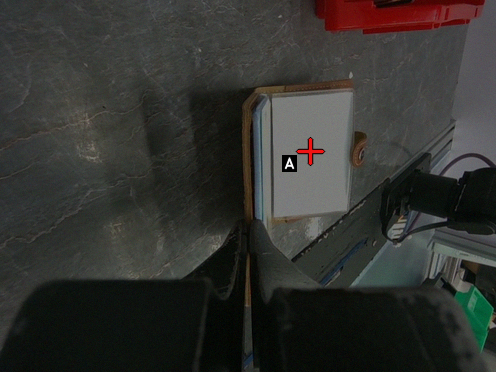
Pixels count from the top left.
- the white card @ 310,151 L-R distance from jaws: Right: 36 mm.
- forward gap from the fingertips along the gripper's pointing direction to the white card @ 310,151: 50 mm.
